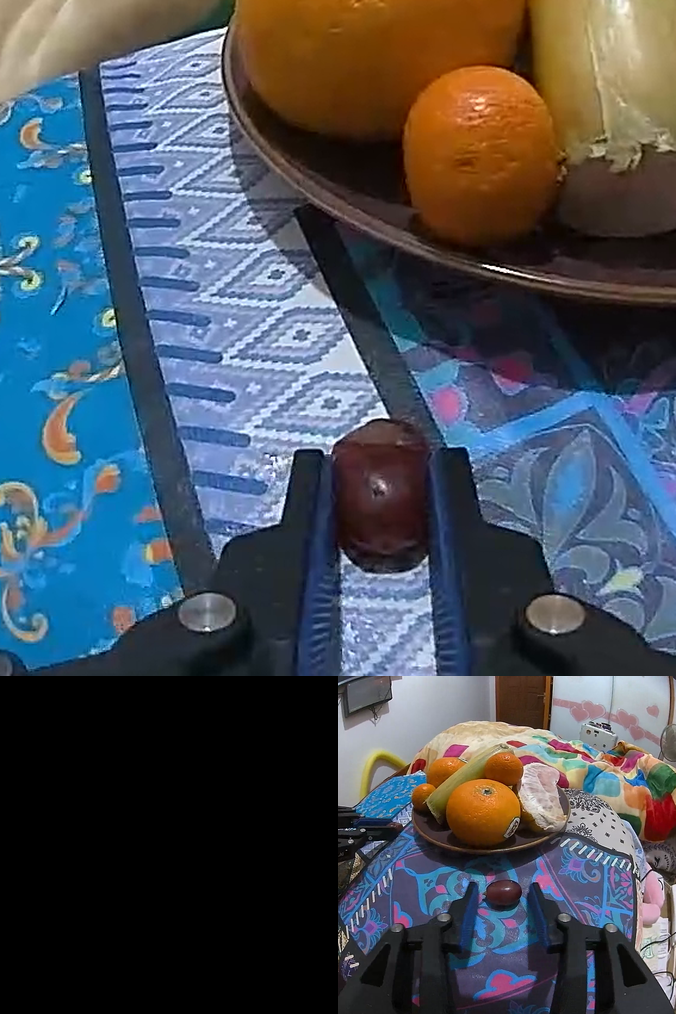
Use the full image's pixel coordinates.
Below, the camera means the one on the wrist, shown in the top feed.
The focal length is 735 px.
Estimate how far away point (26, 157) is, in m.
0.190
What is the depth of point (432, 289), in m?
0.154
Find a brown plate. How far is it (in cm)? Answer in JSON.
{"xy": [622, 272], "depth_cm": 13.5}
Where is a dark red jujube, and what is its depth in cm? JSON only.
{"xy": [381, 510], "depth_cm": 11.6}
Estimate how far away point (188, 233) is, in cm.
16.8
